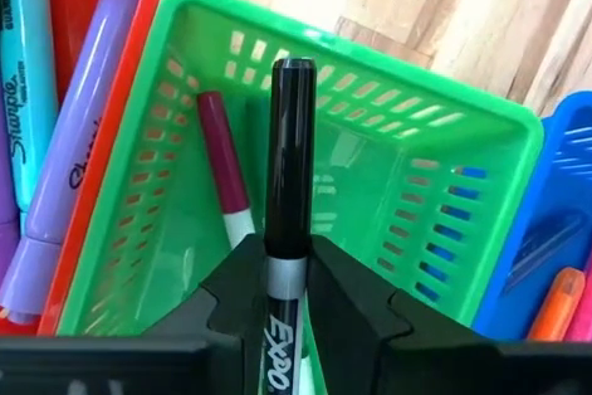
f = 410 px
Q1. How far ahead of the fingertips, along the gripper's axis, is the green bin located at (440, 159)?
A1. Looks like 4.6 cm.

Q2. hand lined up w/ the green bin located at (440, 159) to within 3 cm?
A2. no

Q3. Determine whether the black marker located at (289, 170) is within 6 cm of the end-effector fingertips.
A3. yes

